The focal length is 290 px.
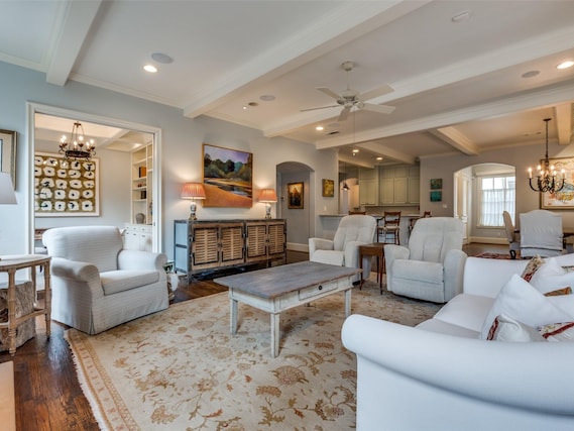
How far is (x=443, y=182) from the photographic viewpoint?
27.7 feet

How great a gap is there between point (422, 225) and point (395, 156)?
527 cm

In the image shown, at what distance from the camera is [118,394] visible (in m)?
1.73

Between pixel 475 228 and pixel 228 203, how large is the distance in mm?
8879

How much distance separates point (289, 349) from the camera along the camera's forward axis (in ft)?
7.40

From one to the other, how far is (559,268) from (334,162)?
21.8 ft

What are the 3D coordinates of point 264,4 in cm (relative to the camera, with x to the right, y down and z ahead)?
(-19, -180, 248)

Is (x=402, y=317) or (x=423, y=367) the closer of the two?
(x=423, y=367)

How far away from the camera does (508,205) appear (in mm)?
9291

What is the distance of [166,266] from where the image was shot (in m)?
3.68

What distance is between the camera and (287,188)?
27.9 feet

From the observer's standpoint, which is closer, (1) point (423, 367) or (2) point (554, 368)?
(2) point (554, 368)

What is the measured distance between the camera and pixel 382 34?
285cm

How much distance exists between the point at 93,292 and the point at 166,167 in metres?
2.55

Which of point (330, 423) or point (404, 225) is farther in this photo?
point (404, 225)

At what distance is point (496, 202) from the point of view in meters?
9.56

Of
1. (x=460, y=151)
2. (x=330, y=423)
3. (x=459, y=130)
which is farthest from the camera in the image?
(x=460, y=151)

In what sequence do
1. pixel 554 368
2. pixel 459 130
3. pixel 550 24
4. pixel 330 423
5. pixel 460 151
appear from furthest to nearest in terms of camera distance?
pixel 460 151 → pixel 459 130 → pixel 550 24 → pixel 330 423 → pixel 554 368

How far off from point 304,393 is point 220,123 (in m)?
4.70

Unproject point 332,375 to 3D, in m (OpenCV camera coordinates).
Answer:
(0.30, 1.06, 1.91)

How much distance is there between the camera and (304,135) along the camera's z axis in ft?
21.6

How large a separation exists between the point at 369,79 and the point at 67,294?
4.21 metres

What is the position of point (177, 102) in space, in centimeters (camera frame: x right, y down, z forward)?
(-174, -179, 463)
